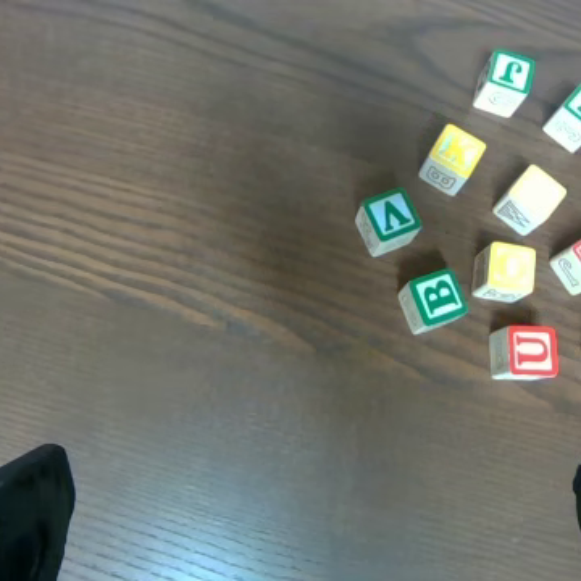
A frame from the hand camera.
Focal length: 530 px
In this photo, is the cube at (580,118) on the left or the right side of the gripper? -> right
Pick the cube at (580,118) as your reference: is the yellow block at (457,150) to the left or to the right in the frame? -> left
